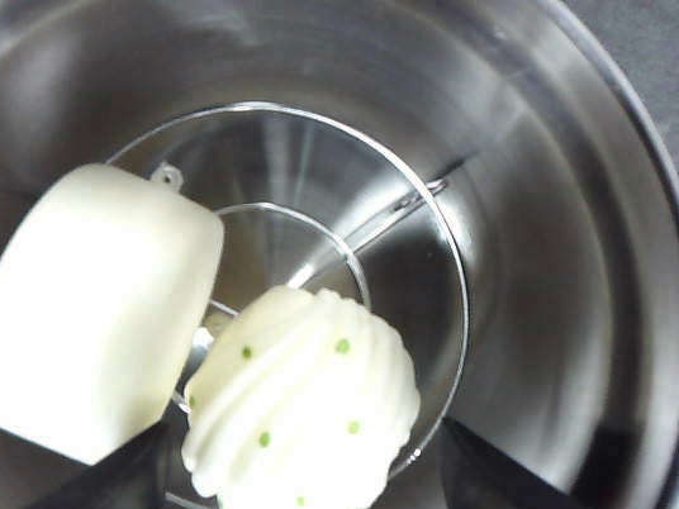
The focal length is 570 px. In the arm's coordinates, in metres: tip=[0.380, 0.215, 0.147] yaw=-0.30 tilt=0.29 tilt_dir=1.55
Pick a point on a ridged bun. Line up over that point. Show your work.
Ridged bun: pixel (299, 405)
Spot straight below the gripper: (308, 439)
Gap right in the picture ≈ -0.002 m
Gap up in the picture ≈ 0.009 m
Picture right, in the arm's axes = (cos(yaw), sin(yaw)) = (cos(-0.30), sin(-0.30)) = (0.955, -0.296)
Picture up, in the arm's axes = (-sin(yaw), cos(yaw)) = (0.296, 0.955)
Move = gap right × picture right + gap up × picture up = -0.002 × (0.955, -0.296) + 0.009 × (0.296, 0.955) = (0.001, 0.009) m
Goal = tip + move = (0.380, 0.215) + (0.001, 0.009) = (0.381, 0.224) m
Length of the move = √(0.001² + 0.009²) = 0.009 m
Lined up already (within 0.02 m)? 0.009 < 0.02, so yes
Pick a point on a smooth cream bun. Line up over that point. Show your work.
Smooth cream bun: pixel (91, 309)
Spot straight below the gripper: (308, 439)
Gap right in the picture ≈ -0.039 m
Gap up in the picture ≈ 0.029 m
Picture right, in the arm's axes = (cos(yaw), sin(yaw)) = (cos(-0.30), sin(-0.30)) = (0.955, -0.296)
Picture up, in the arm's axes = (-sin(yaw), cos(yaw)) = (0.296, 0.955)
Move = gap right × picture right + gap up × picture up = -0.039 × (0.955, -0.296) + 0.029 × (0.296, 0.955) = (-0.029, 0.039) m
Goal = tip + move = (0.380, 0.215) + (-0.029, 0.039) = (0.351, 0.254) m
Length of the move = √((-0.029)² + 0.039²) = 0.049 m
Lined up already (within 0.02 m)? 0.049 ≥ 0.02, so no
